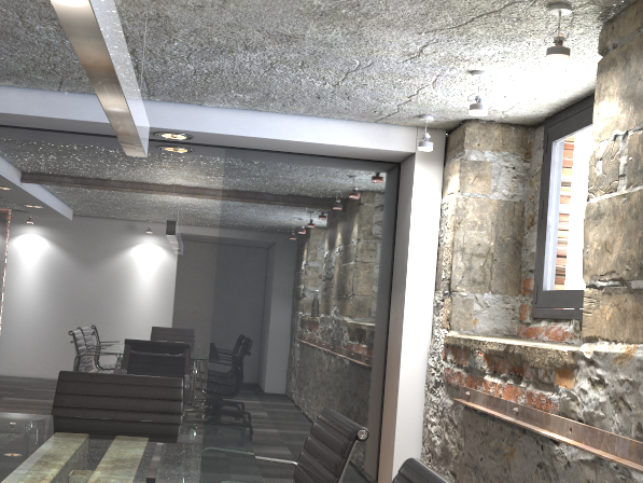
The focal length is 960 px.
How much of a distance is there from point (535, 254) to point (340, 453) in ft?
7.80

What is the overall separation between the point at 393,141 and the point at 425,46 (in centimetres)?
149

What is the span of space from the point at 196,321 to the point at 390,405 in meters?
1.17

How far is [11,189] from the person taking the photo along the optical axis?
5217mm

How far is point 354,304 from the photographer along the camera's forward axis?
539cm

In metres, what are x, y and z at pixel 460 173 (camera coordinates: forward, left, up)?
(4.80, -0.69, 0.34)

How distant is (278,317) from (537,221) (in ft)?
5.08

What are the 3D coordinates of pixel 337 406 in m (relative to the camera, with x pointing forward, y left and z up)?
(5.34, -0.09, -0.93)

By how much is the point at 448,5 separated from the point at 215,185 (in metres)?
2.48

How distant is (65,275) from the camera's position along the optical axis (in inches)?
206

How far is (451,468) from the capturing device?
4.40 meters

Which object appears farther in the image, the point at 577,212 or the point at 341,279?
the point at 341,279

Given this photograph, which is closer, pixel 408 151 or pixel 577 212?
pixel 577 212

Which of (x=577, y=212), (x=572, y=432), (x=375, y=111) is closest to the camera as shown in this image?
(x=572, y=432)

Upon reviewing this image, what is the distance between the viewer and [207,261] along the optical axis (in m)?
5.32

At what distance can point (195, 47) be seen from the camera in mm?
3862

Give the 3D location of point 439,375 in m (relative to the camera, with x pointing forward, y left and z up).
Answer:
(4.76, -0.59, -0.67)

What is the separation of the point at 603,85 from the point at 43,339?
336 centimetres

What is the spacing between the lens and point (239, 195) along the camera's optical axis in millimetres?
5345

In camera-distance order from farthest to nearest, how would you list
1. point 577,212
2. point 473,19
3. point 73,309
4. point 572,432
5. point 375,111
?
point 73,309 > point 375,111 > point 577,212 > point 473,19 > point 572,432

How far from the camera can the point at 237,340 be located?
5.29 metres

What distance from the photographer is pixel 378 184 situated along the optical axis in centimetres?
545

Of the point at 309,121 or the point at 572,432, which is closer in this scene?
the point at 572,432
